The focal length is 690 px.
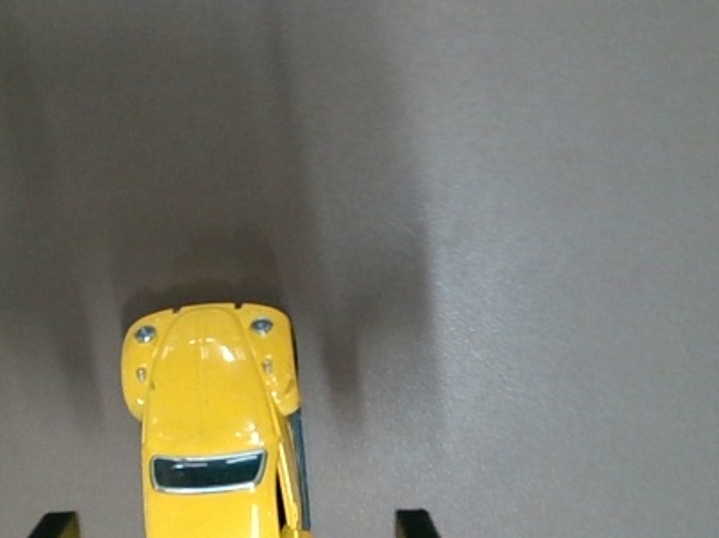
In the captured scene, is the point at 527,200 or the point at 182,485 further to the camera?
the point at 527,200

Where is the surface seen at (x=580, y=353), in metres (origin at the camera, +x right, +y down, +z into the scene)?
(0.062, 0.024, 0.203)

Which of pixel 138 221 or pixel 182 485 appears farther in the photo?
pixel 138 221

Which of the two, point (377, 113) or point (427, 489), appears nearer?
point (377, 113)

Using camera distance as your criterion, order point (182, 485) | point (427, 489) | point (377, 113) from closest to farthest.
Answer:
point (182, 485)
point (377, 113)
point (427, 489)

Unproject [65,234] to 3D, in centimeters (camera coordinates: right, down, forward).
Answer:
(-8.4, -1.0, 19.0)

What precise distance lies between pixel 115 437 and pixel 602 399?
0.144m

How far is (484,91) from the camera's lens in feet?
0.620

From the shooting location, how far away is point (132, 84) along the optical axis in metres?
0.184

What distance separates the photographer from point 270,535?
0.529ft

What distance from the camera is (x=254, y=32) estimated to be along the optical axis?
18.3 cm

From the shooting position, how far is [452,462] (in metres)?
0.208

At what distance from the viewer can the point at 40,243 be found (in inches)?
7.47

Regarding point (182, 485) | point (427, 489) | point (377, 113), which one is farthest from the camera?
point (427, 489)

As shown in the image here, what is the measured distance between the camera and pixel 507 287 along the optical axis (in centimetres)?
19.9

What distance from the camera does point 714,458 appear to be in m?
0.211

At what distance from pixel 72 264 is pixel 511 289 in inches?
4.93

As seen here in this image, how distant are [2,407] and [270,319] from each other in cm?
9.3

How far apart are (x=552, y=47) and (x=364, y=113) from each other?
5.1 cm

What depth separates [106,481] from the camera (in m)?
0.204

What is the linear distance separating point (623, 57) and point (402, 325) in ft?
0.301

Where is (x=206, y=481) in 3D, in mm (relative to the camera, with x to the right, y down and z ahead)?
(-36, 50, 157)

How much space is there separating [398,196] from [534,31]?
0.055 meters
